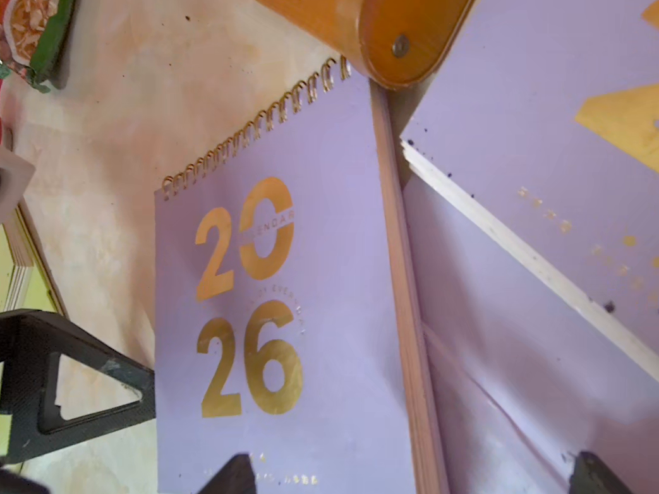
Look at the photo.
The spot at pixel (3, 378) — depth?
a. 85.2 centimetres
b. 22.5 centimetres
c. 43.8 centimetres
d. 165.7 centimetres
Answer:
b.
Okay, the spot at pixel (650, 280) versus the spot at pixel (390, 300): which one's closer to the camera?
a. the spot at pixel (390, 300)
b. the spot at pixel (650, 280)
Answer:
b.
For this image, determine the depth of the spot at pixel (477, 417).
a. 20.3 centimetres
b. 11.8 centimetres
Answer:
b.
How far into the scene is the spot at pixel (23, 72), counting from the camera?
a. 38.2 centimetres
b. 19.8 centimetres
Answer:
a.
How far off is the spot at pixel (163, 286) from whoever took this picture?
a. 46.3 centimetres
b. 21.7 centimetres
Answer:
b.
